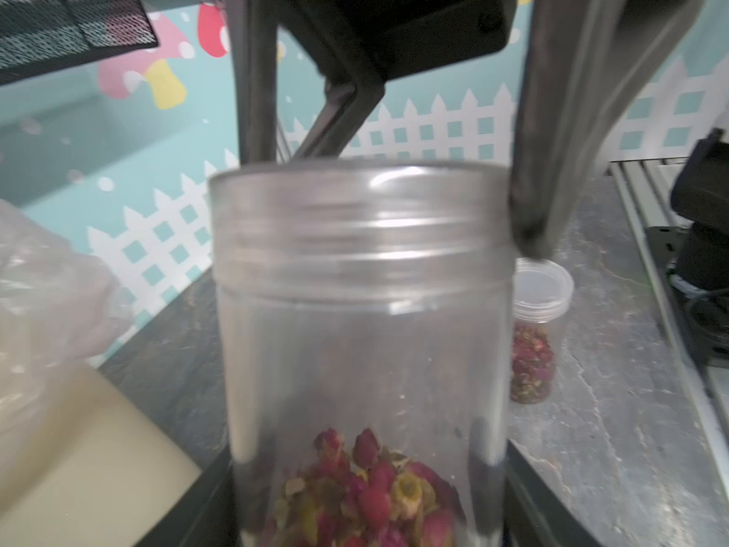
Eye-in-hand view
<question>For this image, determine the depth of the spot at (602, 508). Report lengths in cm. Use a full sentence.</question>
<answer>The spot at (602, 508) appears at a camera distance of 22 centimetres.</answer>
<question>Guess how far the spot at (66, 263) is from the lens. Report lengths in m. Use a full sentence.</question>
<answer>The range from the camera to the spot at (66, 263) is 0.13 metres.</answer>
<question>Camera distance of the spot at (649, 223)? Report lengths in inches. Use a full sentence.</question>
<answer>The distance between the lens and the spot at (649, 223) is 16 inches.</answer>
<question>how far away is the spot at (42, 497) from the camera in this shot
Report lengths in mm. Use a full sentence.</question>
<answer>The spot at (42, 497) sits 145 millimetres from the camera.</answer>
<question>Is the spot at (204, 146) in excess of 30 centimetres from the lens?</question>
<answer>yes</answer>
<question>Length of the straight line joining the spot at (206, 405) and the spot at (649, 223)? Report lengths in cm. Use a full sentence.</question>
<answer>The spot at (649, 223) lies at a distance from the spot at (206, 405) of about 62 centimetres.</answer>
